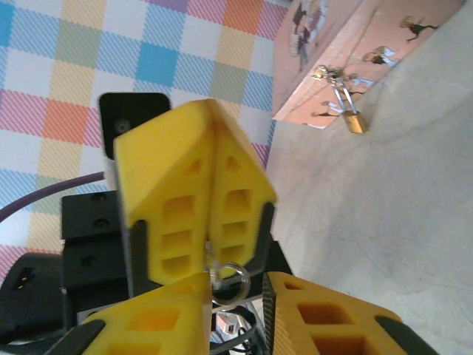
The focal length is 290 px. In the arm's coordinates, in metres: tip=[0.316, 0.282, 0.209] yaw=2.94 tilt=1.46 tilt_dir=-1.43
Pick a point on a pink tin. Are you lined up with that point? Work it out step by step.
Pink tin: pixel (373, 45)
Spot straight below the gripper: (237, 288)
Gap right in the image ≈ 0.015 m
Gap up in the image ≈ 0.267 m
Image right, in the arm's axes = (cos(yaw), sin(yaw)) = (cos(2.94), sin(2.94)) = (-0.980, 0.200)
Image up, in the arm's axes = (-sin(yaw), cos(yaw)) = (-0.200, -0.980)
Move = gap right × image right + gap up × image up = 0.015 × (-0.980, 0.200) + 0.267 × (-0.200, -0.980) = (-0.068, -0.259) m
Goal = tip + move = (0.316, 0.282) + (-0.068, -0.259) = (0.248, 0.023) m
Length of the move = √((-0.068)² + (-0.259)²) = 0.268 m
Lined up (within 0.02 m)? 0.268 ≥ 0.02, so no
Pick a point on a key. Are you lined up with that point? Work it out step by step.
Key: pixel (226, 275)
Spot straight below the gripper: (237, 288)
Gap right in the image ≈ -0.017 m
Gap up in the image ≈ 0.012 m
Image right, in the arm's axes = (cos(yaw), sin(yaw)) = (cos(2.94), sin(2.94)) = (-0.980, 0.200)
Image up, in the arm's axes = (-sin(yaw), cos(yaw)) = (-0.200, -0.980)
Move = gap right × image right + gap up × image up = -0.017 × (-0.980, 0.200) + 0.012 × (-0.200, -0.980) = (0.014, -0.015) m
Goal = tip + move = (0.316, 0.282) + (0.014, -0.015) = (0.330, 0.267) m
Length of the move = √(0.014² + (-0.015)²) = 0.021 m
Lined up (within 0.02 m)? 0.021 ≥ 0.02, so no
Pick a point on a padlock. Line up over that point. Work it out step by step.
Padlock: pixel (355, 120)
Spot straight below the gripper: (237, 288)
Gap right in the image ≈ -0.064 m (as if seen from straight overhead; perspective puts the point's pixel right of the landing spot)
Gap up in the image ≈ 0.252 m
Image right, in the arm's axes = (cos(yaw), sin(yaw)) = (cos(2.94), sin(2.94)) = (-0.980, 0.200)
Image up, in the arm's axes = (-sin(yaw), cos(yaw)) = (-0.200, -0.980)
Move = gap right × image right + gap up × image up = -0.064 × (-0.980, 0.200) + 0.252 × (-0.200, -0.980) = (0.012, -0.260) m
Goal = tip + move = (0.316, 0.282) + (0.012, -0.260) = (0.328, 0.022) m
Length of the move = √(0.012² + (-0.260)²) = 0.260 m
Lined up before the move (within 0.02 m)? 0.260 ≥ 0.02, so no
